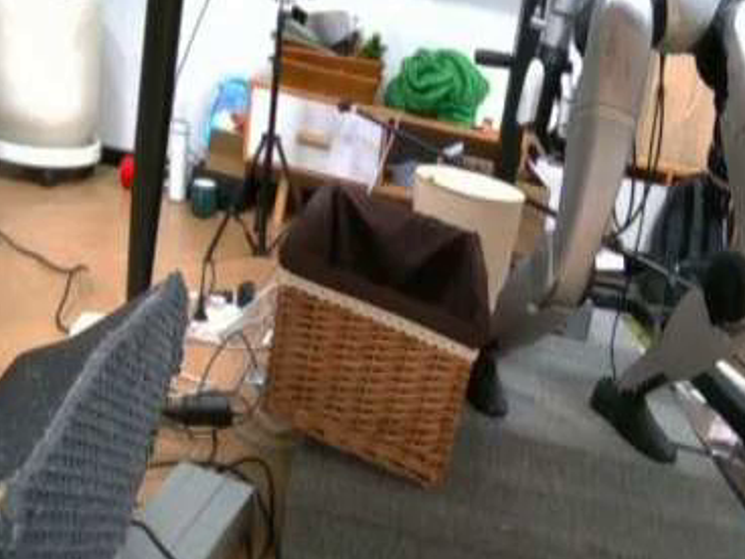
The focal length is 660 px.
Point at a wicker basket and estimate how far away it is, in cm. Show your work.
Location: (371, 383)
Endpoints: (274, 345), (458, 419)
Apparent size = √((458 - 274)² + (419 - 345)²) = 198 px
Actual size ≈ 28.7 cm
Distance = focal length × actual size / apparent size = 660 × 28.7 / 198 = 95.7 cm
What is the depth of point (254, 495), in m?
1.034
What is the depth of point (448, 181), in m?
1.388
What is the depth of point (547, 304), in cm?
108.1
